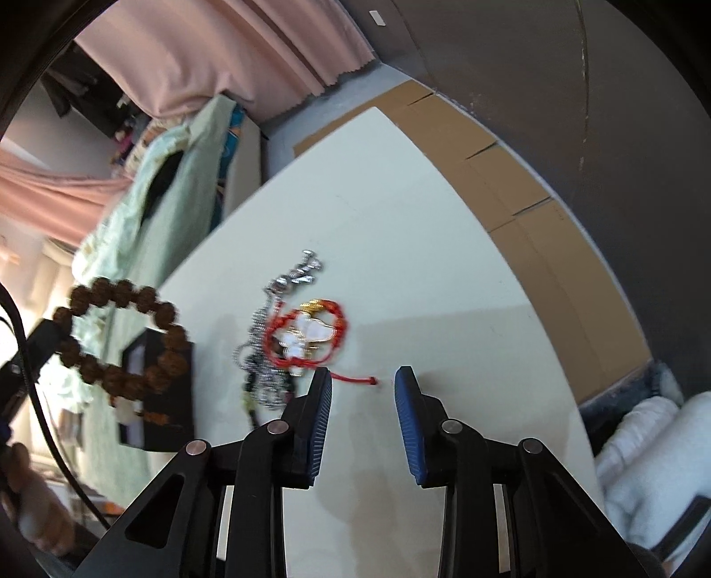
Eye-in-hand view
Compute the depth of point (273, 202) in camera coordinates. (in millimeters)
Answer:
About 249 millimeters from the camera.
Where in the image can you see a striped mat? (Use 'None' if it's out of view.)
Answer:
None
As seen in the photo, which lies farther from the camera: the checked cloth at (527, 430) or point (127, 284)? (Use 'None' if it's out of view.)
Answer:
None
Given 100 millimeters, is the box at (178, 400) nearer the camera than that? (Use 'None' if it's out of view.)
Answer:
No
